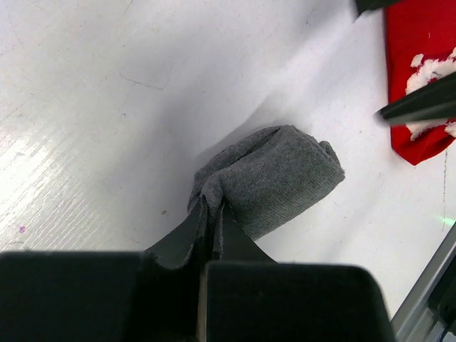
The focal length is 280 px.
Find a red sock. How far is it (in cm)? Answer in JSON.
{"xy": [420, 25], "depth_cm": 20.1}
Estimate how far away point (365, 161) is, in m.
0.214
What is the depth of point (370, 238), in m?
0.228
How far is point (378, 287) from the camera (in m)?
0.033
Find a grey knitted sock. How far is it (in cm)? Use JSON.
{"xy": [273, 174], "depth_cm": 13.6}
